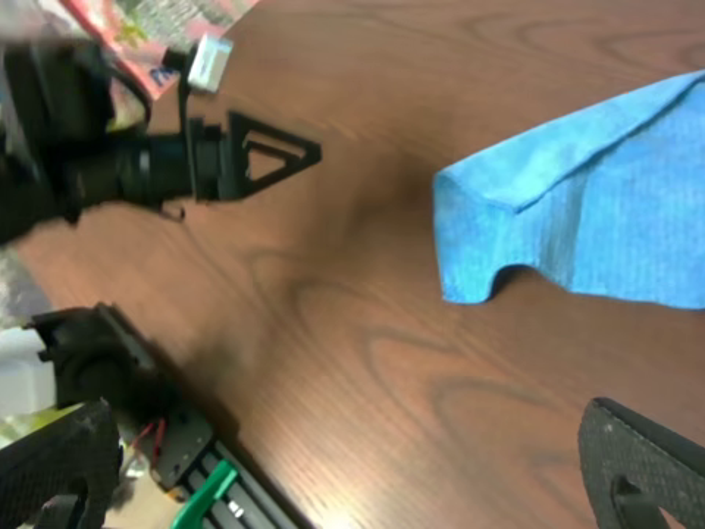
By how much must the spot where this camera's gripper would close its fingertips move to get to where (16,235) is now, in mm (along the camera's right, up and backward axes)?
(-231, 54, -228)

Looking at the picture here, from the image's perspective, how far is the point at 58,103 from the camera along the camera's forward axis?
31.9cm

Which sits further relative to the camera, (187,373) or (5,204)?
(187,373)

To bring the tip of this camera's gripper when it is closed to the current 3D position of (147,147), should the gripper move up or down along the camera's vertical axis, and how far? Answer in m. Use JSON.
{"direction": "up", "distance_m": 0.124}

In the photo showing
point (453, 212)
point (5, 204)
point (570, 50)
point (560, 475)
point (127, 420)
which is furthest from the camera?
point (570, 50)

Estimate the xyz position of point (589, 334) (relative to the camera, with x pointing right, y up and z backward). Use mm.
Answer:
(205, -60, -415)

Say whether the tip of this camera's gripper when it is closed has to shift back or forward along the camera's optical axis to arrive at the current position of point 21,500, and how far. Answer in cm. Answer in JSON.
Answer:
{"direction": "back", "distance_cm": 2.8}

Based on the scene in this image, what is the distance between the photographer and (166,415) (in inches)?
19.49

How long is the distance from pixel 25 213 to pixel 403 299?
0.339m

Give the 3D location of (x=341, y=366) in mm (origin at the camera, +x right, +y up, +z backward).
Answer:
(-11, -104, -487)

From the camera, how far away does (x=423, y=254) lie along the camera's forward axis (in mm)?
520

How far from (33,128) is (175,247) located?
376 millimetres

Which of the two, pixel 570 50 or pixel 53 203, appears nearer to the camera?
pixel 53 203

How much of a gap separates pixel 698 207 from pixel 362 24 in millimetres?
595

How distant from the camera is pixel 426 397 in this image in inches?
17.28

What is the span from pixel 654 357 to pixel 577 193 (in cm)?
17.5

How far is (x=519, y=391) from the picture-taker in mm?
411

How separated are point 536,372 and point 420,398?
0.342 feet

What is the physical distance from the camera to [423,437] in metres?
0.422

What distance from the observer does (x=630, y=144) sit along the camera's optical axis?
0.490m

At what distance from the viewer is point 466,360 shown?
44.3 centimetres

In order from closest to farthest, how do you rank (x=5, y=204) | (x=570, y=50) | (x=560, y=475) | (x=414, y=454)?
(x=5, y=204) → (x=560, y=475) → (x=414, y=454) → (x=570, y=50)

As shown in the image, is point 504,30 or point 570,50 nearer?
point 570,50

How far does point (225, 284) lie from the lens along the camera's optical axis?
0.608 m

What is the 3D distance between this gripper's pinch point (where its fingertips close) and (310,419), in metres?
0.395

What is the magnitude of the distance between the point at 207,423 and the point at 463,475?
253mm

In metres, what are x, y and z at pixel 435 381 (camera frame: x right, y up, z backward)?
(0.077, -0.108, -0.444)
